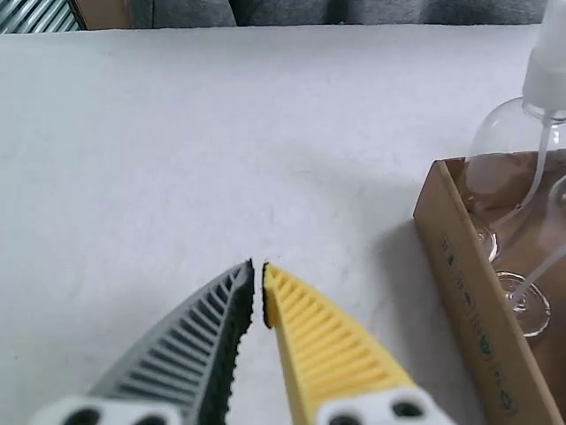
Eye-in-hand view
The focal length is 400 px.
- the box at x=465, y=274 depth (from camera) (millimetres): 187
- the surface at x=354, y=171 distance from lens (millimetres): 273
- range to the surface at x=478, y=69 (millimetres): 333
- the surface at x=271, y=56 camera range (millimetres): 368
- proximity winner the surface at x=179, y=242 vs the surface at x=528, y=91: surface at x=528, y=91
